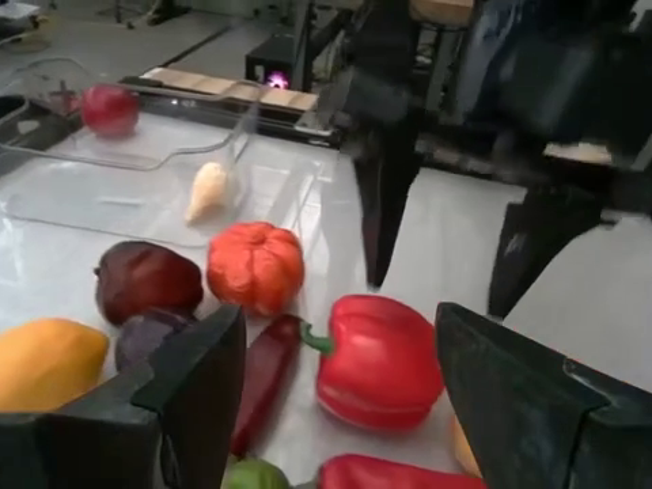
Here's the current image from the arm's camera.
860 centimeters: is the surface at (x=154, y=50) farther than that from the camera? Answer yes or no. No
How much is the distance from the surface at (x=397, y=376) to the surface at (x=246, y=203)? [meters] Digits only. 0.291
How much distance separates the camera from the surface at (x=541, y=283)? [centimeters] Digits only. 43.2
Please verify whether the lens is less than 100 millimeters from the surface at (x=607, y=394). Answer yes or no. Yes
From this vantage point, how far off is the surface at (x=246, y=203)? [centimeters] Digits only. 48.2
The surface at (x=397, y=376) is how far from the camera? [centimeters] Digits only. 25.1
